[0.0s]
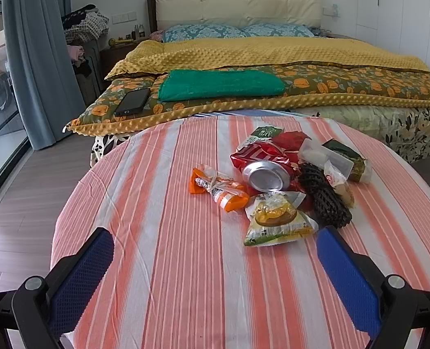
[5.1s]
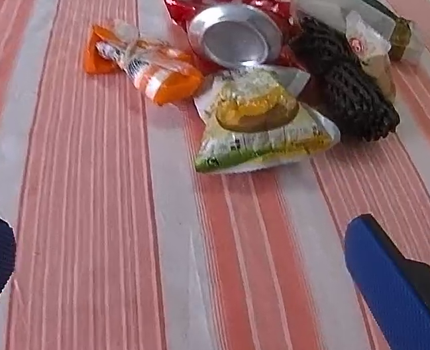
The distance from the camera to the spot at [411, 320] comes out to 8 centimeters.
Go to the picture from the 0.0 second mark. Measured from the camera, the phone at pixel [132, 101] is 63 centimeters away.
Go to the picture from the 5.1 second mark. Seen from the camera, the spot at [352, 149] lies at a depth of 29 centimeters.
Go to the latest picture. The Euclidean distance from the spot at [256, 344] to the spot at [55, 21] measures 33 centimeters.
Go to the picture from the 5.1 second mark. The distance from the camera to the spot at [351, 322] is 21 centimeters.
